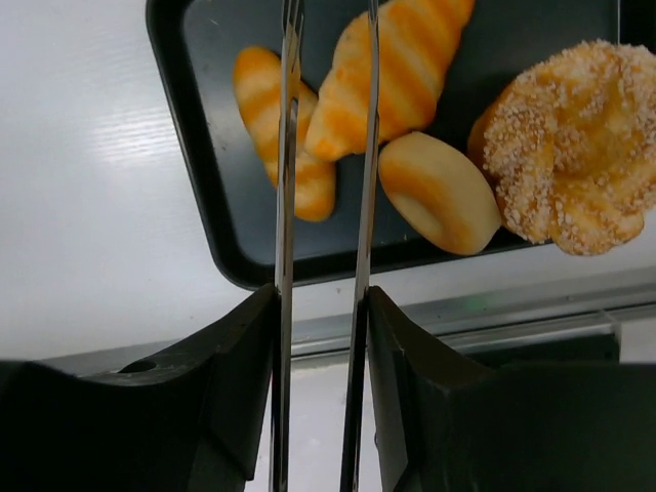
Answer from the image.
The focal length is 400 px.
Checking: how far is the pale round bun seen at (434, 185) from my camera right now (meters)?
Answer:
about 0.25 meters
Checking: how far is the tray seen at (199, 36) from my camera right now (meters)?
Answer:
about 0.29 meters
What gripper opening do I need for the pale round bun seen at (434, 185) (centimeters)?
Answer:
about 9 centimeters
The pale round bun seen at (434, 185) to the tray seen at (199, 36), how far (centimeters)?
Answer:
about 20 centimeters
